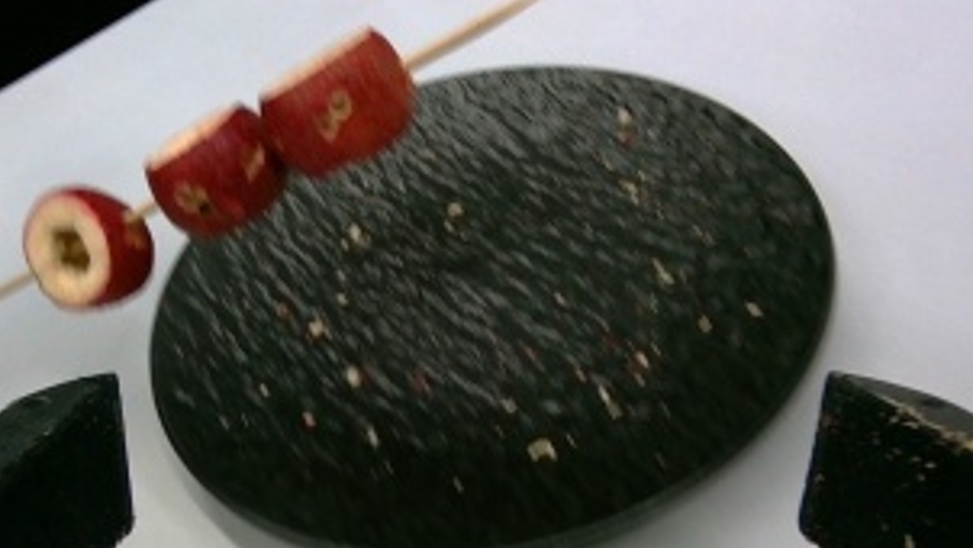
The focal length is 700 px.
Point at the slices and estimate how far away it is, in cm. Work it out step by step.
Location: (217, 162)
Endpoints: (191, 131), (244, 223)
Size in pixels = sqrt((244 - 191)^2 + (223 - 131)^2) = 106 px
Real size ≈ 2.2 cm
Depth = focal length * real size / size in pixels = 700 * 2.2 / 106 = 14.5 cm
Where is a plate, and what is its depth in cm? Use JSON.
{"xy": [620, 269], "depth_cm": 21.5}
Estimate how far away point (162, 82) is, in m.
0.42
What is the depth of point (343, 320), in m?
0.23
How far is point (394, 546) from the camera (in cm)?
16.3
